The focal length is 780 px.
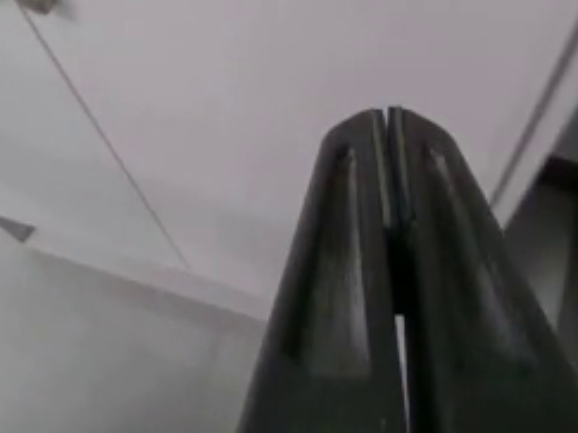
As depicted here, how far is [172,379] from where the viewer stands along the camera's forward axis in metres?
1.050

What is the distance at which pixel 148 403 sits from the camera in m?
1.044

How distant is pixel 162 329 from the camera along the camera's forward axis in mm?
1069

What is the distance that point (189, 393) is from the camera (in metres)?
1.044

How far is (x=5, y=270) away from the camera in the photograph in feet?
3.668

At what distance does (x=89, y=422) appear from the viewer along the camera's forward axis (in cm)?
104.6

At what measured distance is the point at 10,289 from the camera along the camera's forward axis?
1.109 meters

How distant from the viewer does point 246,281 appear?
35.61 inches

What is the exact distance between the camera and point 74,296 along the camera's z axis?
109.3 cm
